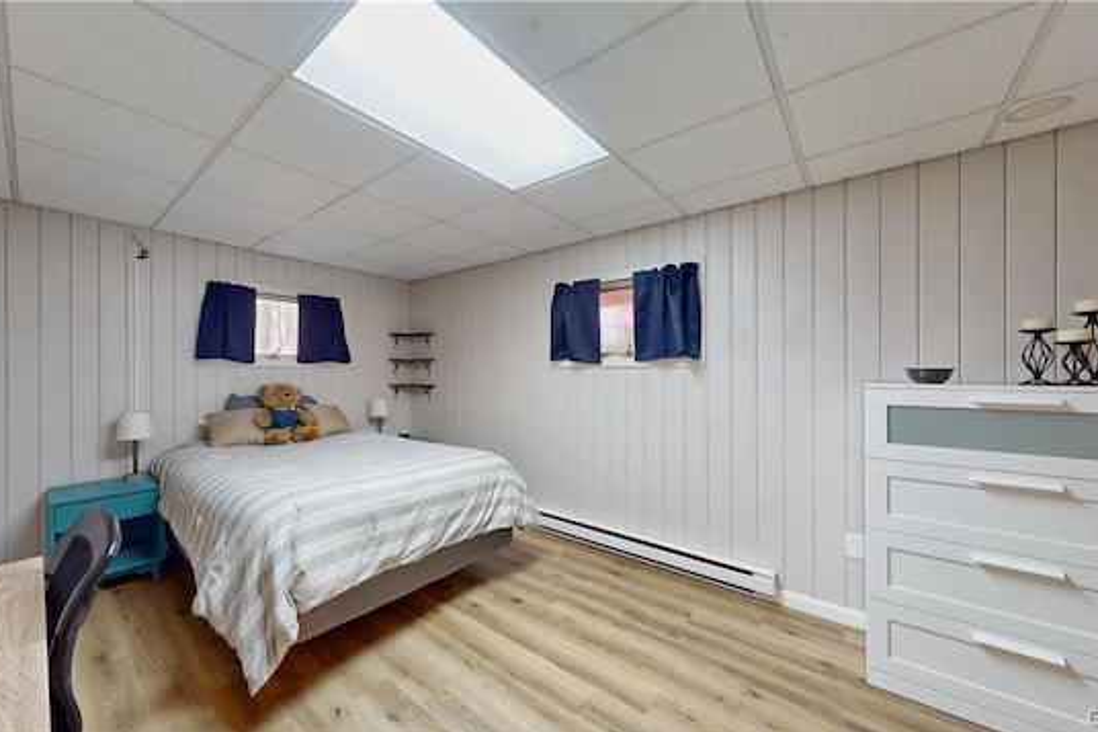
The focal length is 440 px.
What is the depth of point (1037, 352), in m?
1.856
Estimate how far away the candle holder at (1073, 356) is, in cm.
172.3
